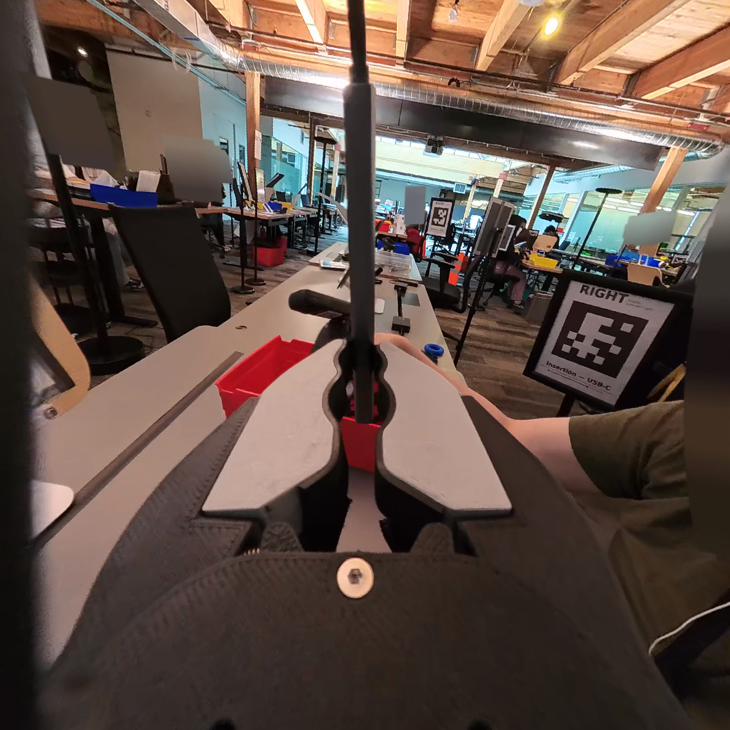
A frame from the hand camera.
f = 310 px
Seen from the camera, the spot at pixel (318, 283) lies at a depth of 1.61 metres.
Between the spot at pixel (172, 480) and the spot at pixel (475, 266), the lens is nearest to the spot at pixel (172, 480).
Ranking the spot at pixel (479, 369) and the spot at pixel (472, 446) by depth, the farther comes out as the spot at pixel (479, 369).
